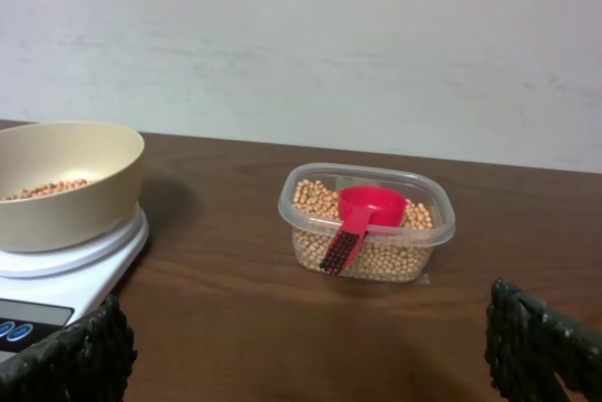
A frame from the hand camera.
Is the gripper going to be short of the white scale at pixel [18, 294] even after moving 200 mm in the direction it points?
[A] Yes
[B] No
B
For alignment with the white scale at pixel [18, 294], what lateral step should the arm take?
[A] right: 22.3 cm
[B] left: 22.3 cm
B
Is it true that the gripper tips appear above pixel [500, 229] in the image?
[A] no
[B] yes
A
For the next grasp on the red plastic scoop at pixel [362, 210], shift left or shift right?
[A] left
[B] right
B
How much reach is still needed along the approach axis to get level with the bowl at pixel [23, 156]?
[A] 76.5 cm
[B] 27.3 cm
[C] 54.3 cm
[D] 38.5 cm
B
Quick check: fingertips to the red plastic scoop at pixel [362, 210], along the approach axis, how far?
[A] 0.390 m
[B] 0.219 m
B
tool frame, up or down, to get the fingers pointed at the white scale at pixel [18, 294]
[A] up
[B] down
B
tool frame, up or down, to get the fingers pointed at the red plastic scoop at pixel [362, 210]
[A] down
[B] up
A
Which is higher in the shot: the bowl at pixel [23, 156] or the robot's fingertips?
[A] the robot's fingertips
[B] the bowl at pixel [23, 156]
B
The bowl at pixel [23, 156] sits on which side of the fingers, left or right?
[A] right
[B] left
B
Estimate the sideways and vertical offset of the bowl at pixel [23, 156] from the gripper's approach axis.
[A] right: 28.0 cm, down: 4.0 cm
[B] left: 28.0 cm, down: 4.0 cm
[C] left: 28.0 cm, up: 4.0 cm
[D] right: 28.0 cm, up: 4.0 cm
B
